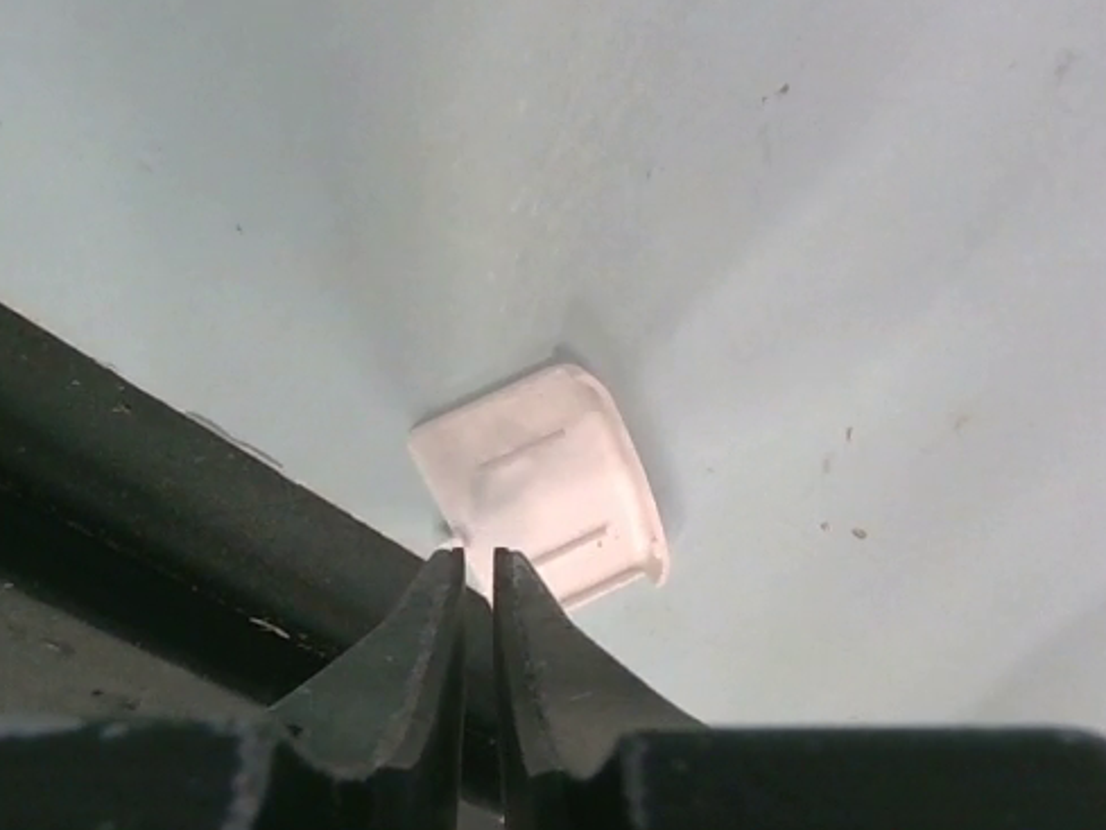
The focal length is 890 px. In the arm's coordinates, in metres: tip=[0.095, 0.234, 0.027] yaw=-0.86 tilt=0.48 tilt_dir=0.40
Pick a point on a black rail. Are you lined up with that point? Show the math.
Black rail: pixel (48, 399)
Where the gripper would land: (465, 527)
Offset right in the picture ~ -0.073 m
Offset up in the picture ~ 0.024 m
Picture right, in the arm's axes = (cos(yaw), sin(yaw)) = (cos(-0.86), sin(-0.86)) = (0.652, -0.758)
Picture up, in the arm's axes = (-sin(yaw), cos(yaw)) = (0.758, 0.652)
Move = offset right * picture right + offset up * picture up = -0.073 * (0.652, -0.758) + 0.024 * (0.758, 0.652) = (-0.029, 0.071) m
Goal = tip + move = (0.095, 0.234) + (-0.029, 0.071) = (0.066, 0.305) m
Length of the move = sqrt((-0.029)**2 + 0.071**2) = 0.077 m
Lined up (within 0.02 m)? 0.077 >= 0.02, so no
